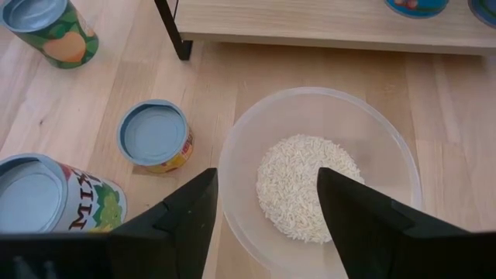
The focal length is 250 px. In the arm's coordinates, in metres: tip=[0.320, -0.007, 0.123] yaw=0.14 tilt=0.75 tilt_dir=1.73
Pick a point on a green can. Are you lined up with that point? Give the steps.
Green can: at (45, 22)
Spot straight below the gripper: (262, 214)
Gap right in the picture ≈ -0.209 m
Gap up in the picture ≈ 0.174 m
Picture right, in the arm's axes = (cos(yaw), sin(yaw)) = (cos(0.14), sin(0.14)) = (0.990, 0.140)
Picture up, in the arm's axes = (-sin(yaw), cos(yaw)) = (-0.140, 0.990)
Move = gap right · picture right + gap up · picture up = -0.209 · (0.990, 0.140) + 0.174 · (-0.140, 0.990) = (-0.231, 0.143) m
Target = tip + move = (0.320, -0.007) + (-0.231, 0.143) = (0.089, 0.136) m
Distance to move = √((-0.231)² + 0.143²) = 0.272 m
Lined up (within 0.02 m)? 0.272 ≥ 0.02, so no
